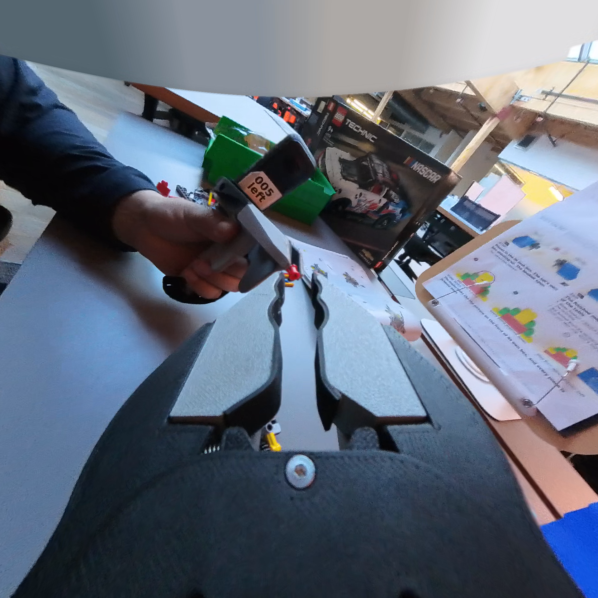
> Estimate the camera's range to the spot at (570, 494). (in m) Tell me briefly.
It's about 0.373 metres away.
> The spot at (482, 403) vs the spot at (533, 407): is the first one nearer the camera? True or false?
False.
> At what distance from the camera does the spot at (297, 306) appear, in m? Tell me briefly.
0.383 metres, roughly.
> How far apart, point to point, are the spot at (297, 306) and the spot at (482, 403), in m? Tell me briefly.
That's roughly 0.365 metres.
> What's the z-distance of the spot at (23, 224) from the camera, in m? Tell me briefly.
Somewhere near 1.094 metres.
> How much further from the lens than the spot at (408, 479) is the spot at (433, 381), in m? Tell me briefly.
0.024 metres farther.
